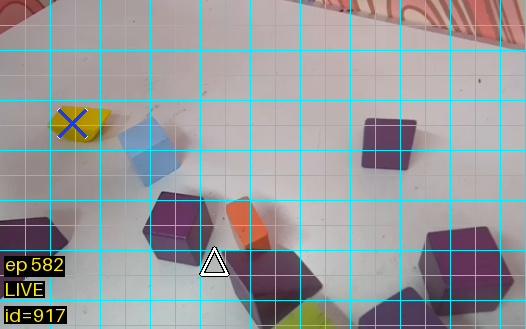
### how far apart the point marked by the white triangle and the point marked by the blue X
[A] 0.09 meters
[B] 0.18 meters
B

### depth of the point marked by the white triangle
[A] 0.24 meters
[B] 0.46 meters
A

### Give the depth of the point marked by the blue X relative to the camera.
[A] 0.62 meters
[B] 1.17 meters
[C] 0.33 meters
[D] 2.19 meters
C

